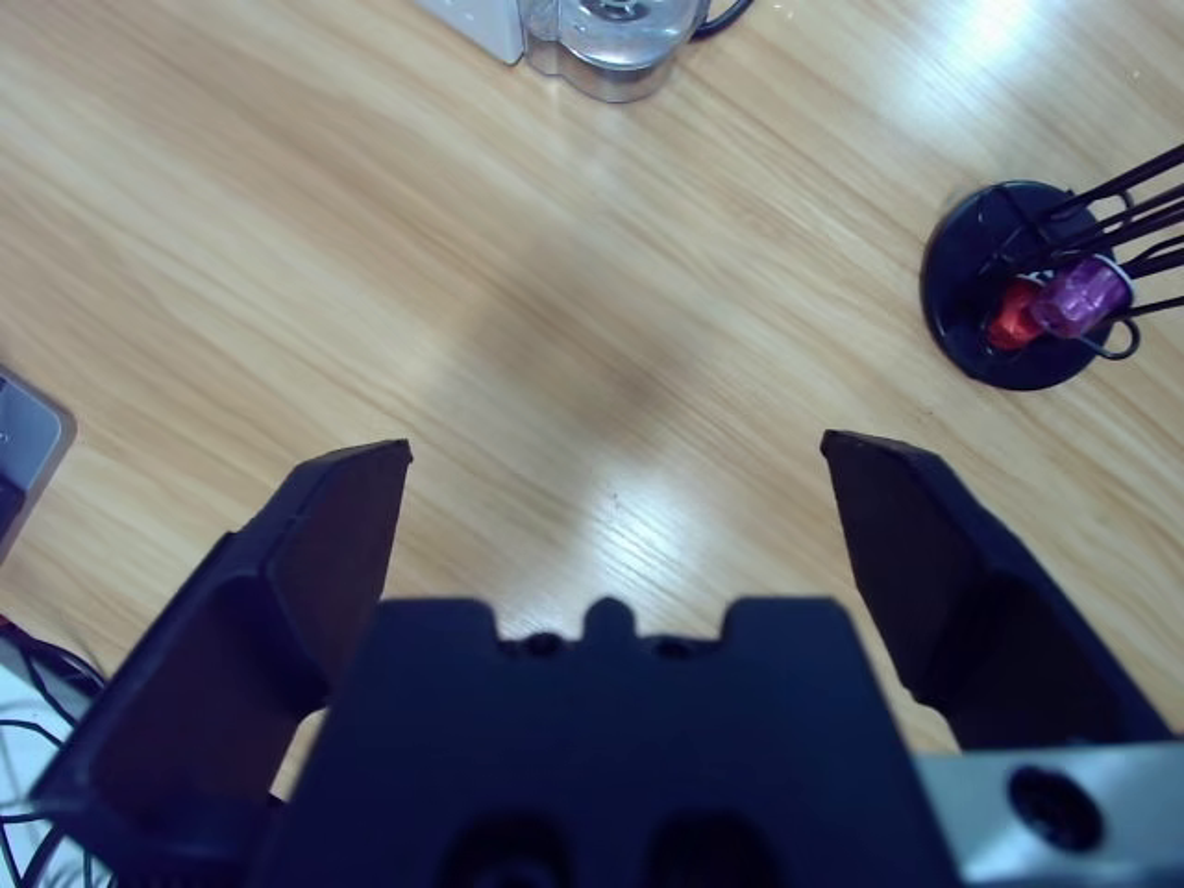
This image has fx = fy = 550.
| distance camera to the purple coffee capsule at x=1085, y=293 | 23 cm. |
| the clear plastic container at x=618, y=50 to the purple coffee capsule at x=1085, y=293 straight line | 23 cm. |
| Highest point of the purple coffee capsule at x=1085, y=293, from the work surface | 8 cm. |
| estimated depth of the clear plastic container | 25 cm. |
